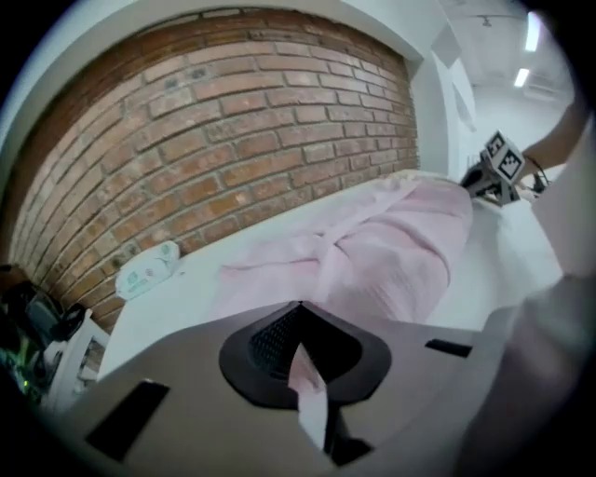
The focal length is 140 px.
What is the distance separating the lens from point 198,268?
0.252m

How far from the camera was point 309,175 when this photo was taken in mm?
419

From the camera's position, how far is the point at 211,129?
25.9 cm

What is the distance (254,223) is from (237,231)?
0.184 ft

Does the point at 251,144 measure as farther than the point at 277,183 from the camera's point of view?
No

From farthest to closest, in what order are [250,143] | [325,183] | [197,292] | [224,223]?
1. [325,183]
2. [224,223]
3. [250,143]
4. [197,292]

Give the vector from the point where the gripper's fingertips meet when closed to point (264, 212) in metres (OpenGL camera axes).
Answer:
(-0.106, 0.117, -0.290)

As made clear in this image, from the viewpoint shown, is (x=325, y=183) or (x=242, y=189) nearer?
(x=242, y=189)

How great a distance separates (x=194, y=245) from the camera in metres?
0.338

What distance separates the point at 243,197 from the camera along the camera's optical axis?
358 mm

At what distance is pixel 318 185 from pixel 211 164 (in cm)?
31.5

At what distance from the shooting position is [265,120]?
0.304 m

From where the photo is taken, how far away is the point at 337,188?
48.1 centimetres

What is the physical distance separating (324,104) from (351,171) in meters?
0.251

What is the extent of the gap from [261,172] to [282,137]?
11.7cm

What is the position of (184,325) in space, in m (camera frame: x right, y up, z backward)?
(-0.156, -0.125, -0.142)

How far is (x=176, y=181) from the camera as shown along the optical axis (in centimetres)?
26.7

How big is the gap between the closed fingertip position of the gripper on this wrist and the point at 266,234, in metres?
0.224

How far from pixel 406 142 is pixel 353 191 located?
56.4cm

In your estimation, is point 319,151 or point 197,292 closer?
point 197,292

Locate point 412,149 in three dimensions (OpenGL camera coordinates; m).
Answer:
(0.664, 0.500, -0.614)

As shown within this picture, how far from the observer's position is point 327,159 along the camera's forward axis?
425mm

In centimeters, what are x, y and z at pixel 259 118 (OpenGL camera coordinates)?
(-10.1, 30.1, -29.6)

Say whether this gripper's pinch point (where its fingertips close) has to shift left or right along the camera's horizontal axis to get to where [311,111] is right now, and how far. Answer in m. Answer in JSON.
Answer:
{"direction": "right", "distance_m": 0.031}

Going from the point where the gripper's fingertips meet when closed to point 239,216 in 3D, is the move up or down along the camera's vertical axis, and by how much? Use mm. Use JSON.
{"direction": "up", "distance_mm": 104}

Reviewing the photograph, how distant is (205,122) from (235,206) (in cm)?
22.8

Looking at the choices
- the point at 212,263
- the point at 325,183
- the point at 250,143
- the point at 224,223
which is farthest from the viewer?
the point at 325,183
